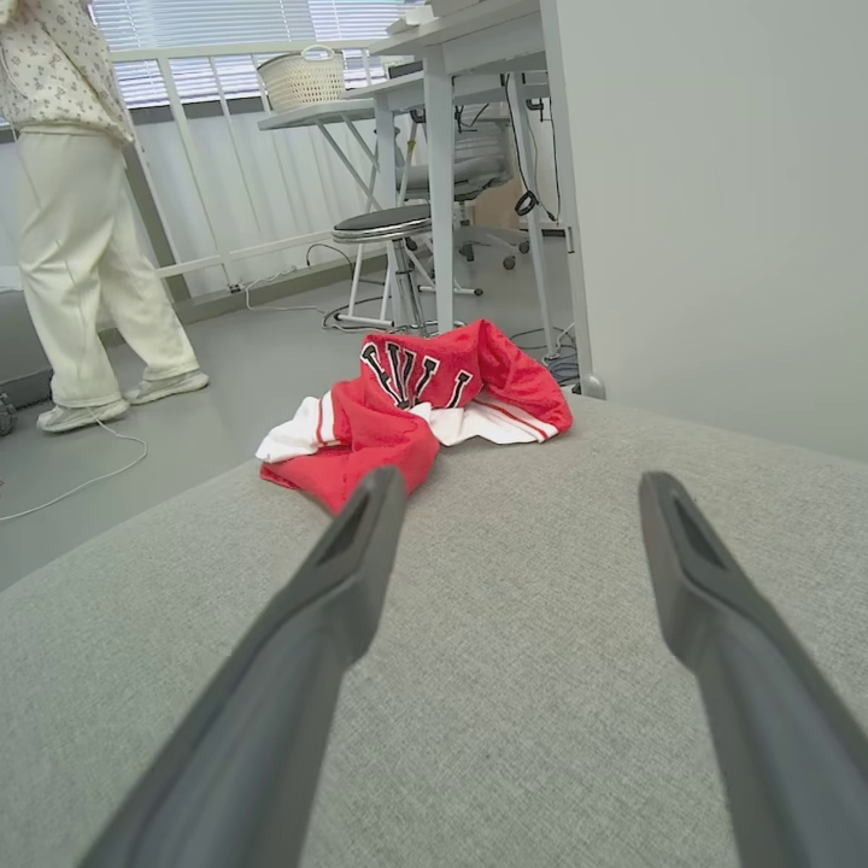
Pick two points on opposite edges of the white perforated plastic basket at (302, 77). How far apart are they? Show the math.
Physical span ≈ 28.8 cm
Edge pixels: (262, 85), (344, 69)
Apparent span = √((344 - 262)² + (85 - 69)²) = 84 px
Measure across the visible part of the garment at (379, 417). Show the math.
Physical span ≈ 23.1 cm
Edge pixels: (263, 461), (534, 359)
Apparent span = √((534 - 263)² + (461 - 359)²) = 290 px
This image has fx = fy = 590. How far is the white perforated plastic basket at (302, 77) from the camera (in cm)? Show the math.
Depth = focal length · physical span / apparent span = 590 · 28.8 / 84 = 202.3 cm
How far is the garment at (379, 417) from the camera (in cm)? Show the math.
Depth = focal length · physical span / apparent span = 590 · 23.1 / 290 = 47.0 cm
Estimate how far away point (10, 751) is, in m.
0.295
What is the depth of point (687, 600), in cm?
8.2
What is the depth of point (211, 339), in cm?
262.1
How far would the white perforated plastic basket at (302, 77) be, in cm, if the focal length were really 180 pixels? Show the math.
Depth = focal length · physical span / apparent span = 180 · 28.8 / 84 = 61.7 cm
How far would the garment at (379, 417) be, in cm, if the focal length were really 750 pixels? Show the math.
Depth = focal length · physical span / apparent span = 750 · 23.1 / 290 = 59.7 cm
